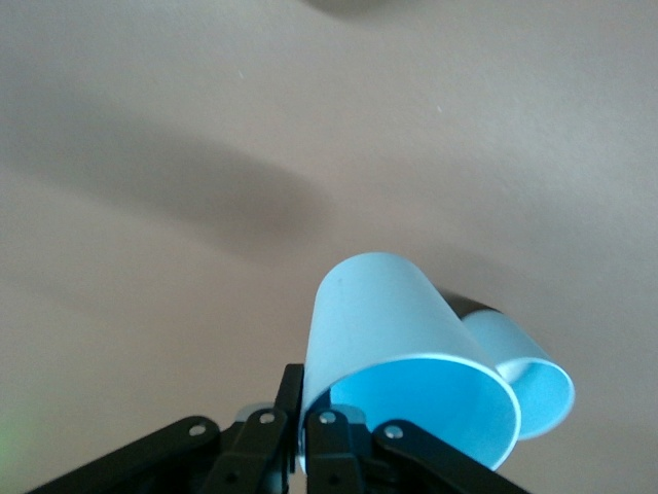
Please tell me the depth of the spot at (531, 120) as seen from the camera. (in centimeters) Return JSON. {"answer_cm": 28.8}
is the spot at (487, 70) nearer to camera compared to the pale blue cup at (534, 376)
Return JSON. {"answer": true}
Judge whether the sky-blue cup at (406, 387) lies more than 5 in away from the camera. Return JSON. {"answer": true}
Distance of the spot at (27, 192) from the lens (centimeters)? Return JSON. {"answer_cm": 31.8}
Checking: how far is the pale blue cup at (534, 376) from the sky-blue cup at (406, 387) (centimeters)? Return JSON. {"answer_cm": 19.2}
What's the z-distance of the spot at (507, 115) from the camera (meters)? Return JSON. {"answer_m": 0.287}
